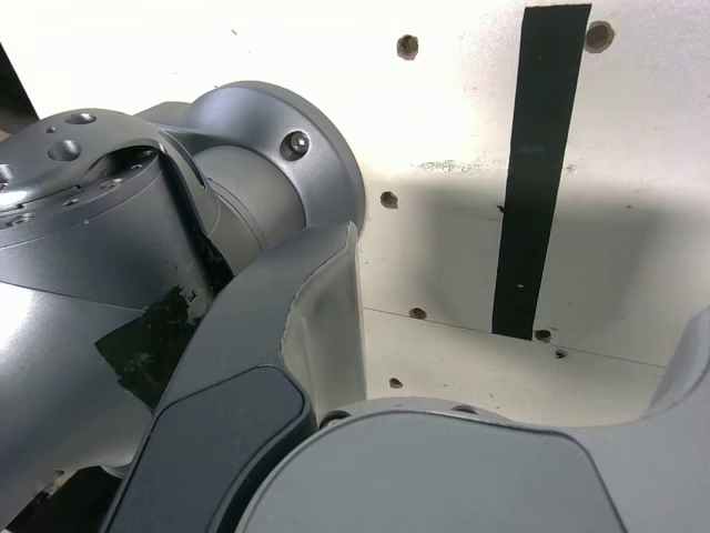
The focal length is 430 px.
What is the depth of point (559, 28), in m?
0.143
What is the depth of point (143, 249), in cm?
12.2
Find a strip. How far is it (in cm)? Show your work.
Position in the image: (535, 168)
Edges: (508, 163), (561, 172)
Size in pixels = sqrt((561 - 508)**2 + (172 - 163)**2) = 54 px
Physical size ~ 2.0 cm
Distance from the camera = focal length * physical size / size in pixels = 430 * 2.0 / 54 = 15.9 cm
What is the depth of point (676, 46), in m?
0.135
